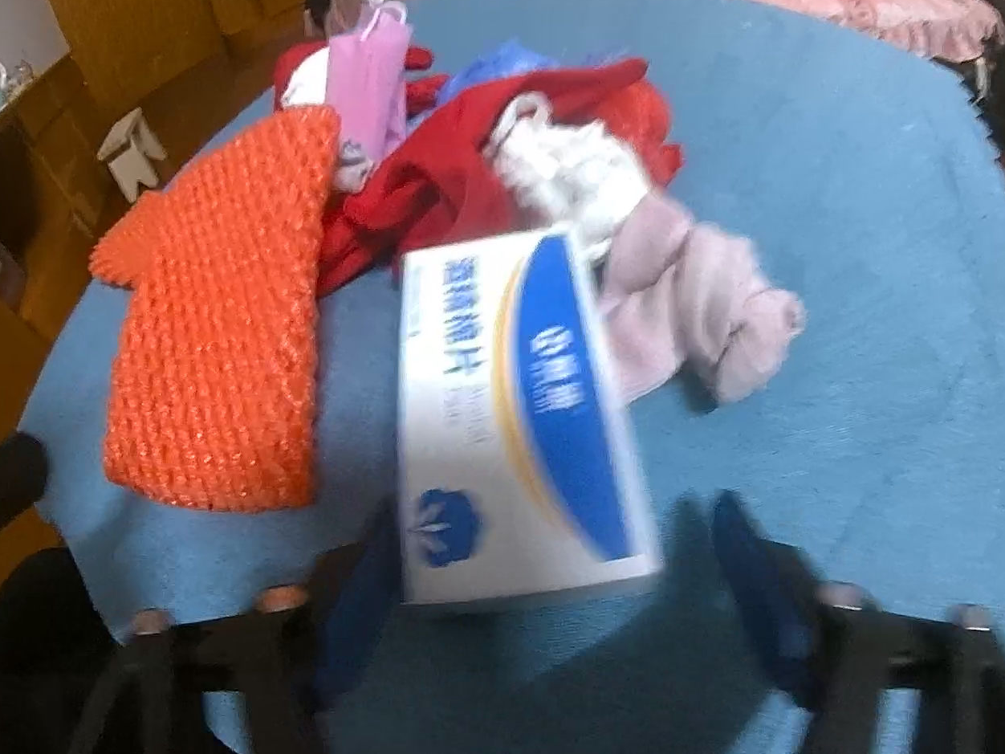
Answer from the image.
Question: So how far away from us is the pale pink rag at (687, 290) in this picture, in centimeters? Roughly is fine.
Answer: 13 centimeters

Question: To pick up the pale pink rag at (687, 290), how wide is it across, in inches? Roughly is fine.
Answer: 2 inches

